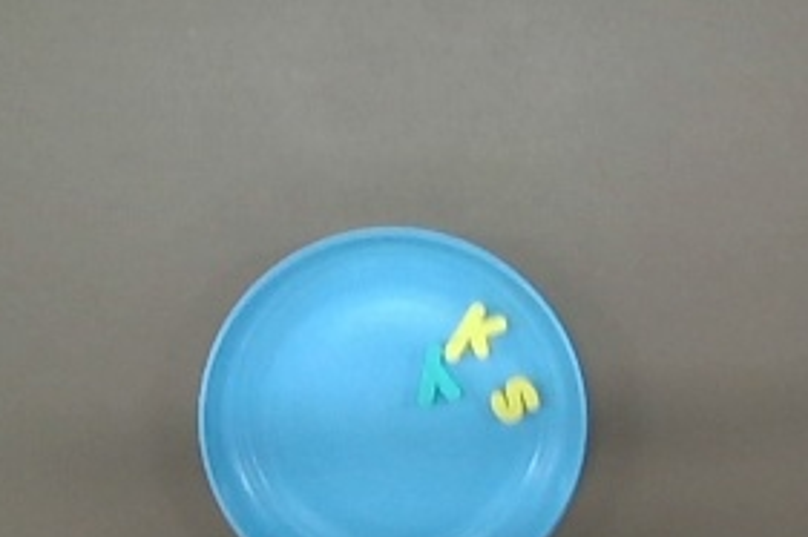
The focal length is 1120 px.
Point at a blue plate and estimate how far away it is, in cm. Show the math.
Pixel: (378, 492)
Edge pixels: (199, 422), (588, 422)
Span in pixels = 588 − 199 = 389 px
True span ≈ 19.9 cm
Depth = focal length × true span / span in pixels = 1120 × 19.9 / 389 = 57.3 cm
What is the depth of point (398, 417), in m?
0.588
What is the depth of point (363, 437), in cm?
58.8
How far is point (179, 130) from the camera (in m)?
0.584
